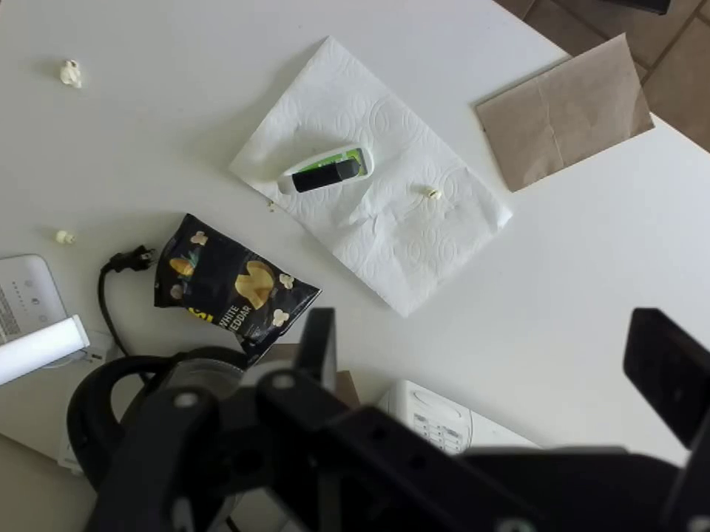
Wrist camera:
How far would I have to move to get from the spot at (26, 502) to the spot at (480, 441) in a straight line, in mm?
My estimate is 592 mm.
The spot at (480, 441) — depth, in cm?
Looks like 63.5 cm.
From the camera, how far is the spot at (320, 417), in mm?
About 99 mm.
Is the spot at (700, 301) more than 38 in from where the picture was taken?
no
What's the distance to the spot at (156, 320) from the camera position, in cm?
It's 69.4 cm away.
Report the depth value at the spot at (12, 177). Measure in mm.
It's about 645 mm away.
